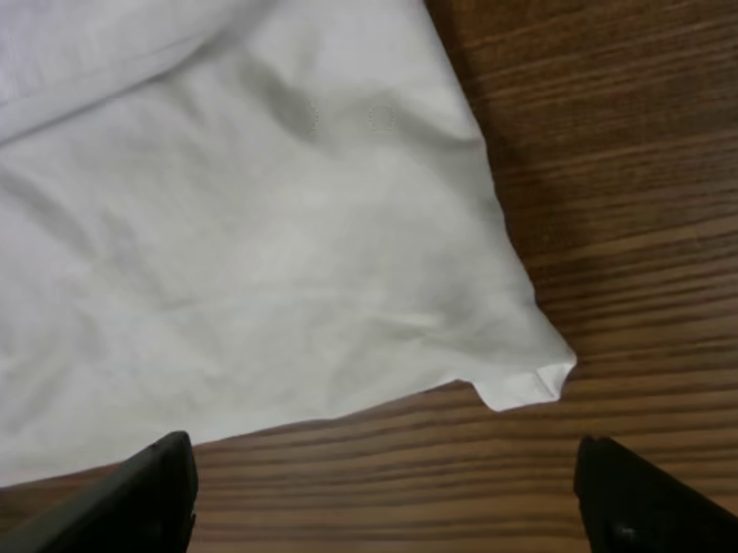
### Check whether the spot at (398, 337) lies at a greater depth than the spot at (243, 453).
No

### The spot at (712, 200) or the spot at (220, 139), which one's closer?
Going with the spot at (712, 200).

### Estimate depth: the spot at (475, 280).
Roughly 14 cm from the viewpoint.

